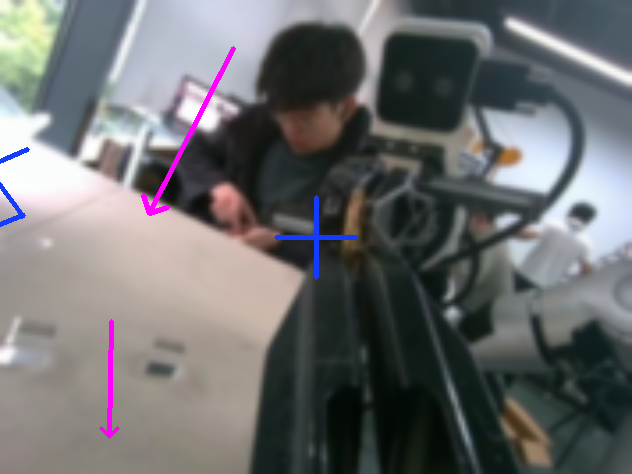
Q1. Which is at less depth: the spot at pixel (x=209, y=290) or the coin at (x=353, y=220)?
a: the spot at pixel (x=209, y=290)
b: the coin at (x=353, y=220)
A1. b: the coin at (x=353, y=220)

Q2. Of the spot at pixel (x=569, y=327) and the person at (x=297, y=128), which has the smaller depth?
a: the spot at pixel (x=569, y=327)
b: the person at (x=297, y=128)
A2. a: the spot at pixel (x=569, y=327)

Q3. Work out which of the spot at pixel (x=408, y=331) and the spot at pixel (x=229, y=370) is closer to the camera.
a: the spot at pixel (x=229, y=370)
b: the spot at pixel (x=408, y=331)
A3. b: the spot at pixel (x=408, y=331)

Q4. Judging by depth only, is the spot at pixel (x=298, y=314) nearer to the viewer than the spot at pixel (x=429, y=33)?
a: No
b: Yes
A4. b: Yes

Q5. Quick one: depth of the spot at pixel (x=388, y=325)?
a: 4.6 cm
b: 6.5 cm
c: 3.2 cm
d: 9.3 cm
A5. b: 6.5 cm

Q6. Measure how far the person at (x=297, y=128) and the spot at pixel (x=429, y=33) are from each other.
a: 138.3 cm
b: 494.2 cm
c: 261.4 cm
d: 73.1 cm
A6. d: 73.1 cm

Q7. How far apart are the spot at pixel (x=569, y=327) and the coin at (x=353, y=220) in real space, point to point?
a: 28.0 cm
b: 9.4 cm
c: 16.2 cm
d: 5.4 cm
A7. a: 28.0 cm

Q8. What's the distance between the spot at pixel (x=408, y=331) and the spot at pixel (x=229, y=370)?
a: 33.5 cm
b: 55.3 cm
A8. a: 33.5 cm

